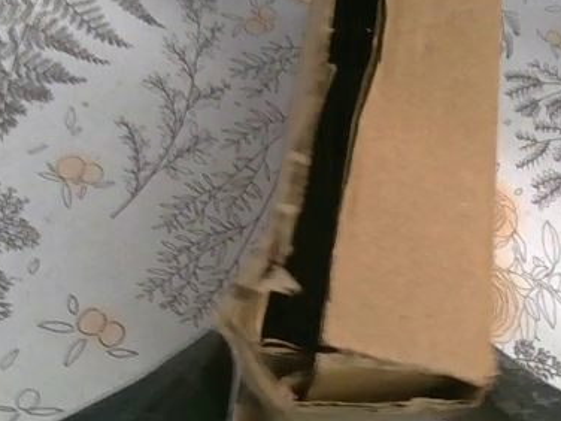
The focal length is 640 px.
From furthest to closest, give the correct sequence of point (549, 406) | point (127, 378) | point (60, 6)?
point (60, 6)
point (127, 378)
point (549, 406)

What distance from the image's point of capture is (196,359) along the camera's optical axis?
0.120m

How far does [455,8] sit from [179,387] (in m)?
0.091

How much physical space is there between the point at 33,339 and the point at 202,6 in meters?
0.161

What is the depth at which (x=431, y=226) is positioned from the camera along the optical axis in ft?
0.348

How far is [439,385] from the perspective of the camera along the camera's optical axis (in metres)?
0.099

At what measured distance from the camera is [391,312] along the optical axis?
0.097 metres

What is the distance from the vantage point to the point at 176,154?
260 millimetres

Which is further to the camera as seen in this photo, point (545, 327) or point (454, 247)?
point (545, 327)

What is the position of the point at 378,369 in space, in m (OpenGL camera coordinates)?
(0.015, -0.024, -0.095)

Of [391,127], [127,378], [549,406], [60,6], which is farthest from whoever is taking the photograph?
[60,6]

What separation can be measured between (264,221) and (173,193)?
36 millimetres

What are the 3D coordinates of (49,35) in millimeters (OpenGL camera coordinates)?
(-92, 70, -275)

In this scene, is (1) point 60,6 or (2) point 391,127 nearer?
(2) point 391,127

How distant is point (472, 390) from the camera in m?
0.102

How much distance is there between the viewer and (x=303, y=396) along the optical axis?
0.323 feet

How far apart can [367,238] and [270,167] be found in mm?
164

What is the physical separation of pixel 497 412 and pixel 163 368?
59 millimetres

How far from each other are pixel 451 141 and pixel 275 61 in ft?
0.607

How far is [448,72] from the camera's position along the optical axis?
0.402ft

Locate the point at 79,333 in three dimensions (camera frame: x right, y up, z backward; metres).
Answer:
(-0.067, -0.042, -0.222)

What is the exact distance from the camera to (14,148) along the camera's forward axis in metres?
0.249
